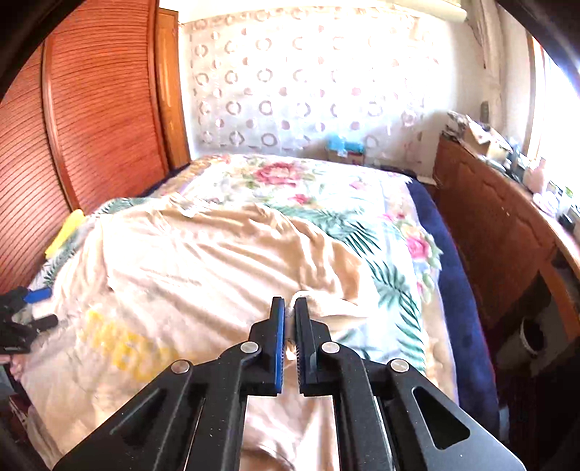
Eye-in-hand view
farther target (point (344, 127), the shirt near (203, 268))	point (344, 127)
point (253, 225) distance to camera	33.1 centimeters
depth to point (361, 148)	168.5 centimeters
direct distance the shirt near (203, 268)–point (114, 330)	15.0 centimeters
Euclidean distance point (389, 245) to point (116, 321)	39.4 centimeters
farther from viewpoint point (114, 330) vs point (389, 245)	point (389, 245)
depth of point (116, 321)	21.2 centimeters
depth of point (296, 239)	30.3 centimeters
